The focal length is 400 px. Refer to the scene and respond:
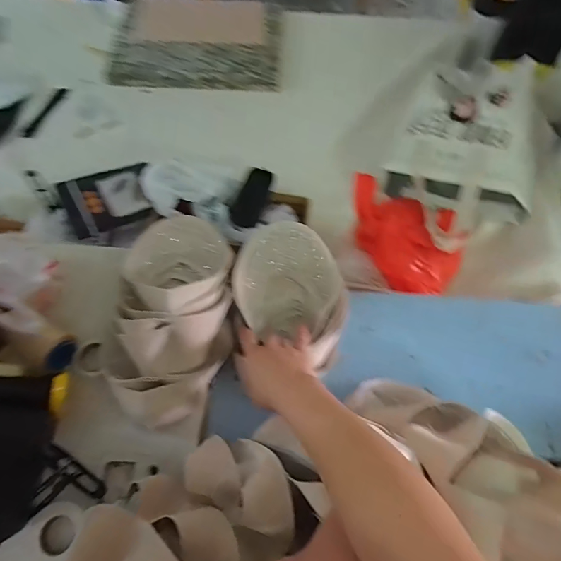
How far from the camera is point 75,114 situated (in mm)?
877

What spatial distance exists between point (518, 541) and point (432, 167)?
1.768ft

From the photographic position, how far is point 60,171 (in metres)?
0.83

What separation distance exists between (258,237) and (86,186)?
0.39m

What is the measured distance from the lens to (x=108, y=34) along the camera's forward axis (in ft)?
3.29

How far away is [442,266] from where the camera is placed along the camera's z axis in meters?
0.70

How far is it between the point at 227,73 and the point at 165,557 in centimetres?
89.3

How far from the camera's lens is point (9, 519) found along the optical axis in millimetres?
432

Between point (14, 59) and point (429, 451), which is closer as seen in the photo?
point (429, 451)

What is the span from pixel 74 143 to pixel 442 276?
0.81 metres

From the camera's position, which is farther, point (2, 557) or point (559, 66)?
point (559, 66)

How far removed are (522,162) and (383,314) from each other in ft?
1.17

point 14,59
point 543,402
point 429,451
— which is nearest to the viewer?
point 429,451

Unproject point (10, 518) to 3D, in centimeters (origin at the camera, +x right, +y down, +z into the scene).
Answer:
(-29.1, 25.6, 43.0)

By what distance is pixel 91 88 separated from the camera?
0.92m

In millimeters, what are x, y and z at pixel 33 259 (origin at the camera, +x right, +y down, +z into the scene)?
(-334, -28, 540)

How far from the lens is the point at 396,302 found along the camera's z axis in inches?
24.94

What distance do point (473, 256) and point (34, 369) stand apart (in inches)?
29.41

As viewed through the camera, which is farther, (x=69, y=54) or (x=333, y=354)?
(x=69, y=54)

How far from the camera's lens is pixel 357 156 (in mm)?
903

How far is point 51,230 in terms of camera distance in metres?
0.76

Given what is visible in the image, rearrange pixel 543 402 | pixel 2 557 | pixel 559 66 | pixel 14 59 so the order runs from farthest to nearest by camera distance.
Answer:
pixel 14 59, pixel 559 66, pixel 543 402, pixel 2 557

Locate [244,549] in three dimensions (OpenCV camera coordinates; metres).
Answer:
(-0.038, 0.278, 0.412)
